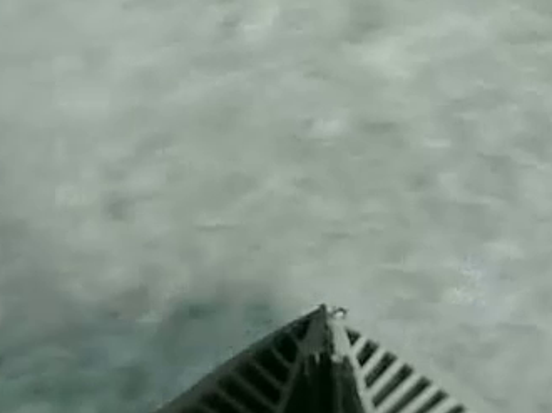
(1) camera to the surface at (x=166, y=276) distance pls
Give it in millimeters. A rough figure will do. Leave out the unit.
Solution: 151
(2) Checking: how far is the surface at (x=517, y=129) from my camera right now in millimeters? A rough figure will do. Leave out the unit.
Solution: 139
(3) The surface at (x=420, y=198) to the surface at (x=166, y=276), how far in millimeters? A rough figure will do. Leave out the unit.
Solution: 52
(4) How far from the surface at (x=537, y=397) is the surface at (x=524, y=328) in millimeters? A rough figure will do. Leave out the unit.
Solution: 12
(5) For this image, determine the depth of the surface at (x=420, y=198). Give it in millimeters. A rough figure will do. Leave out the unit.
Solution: 141
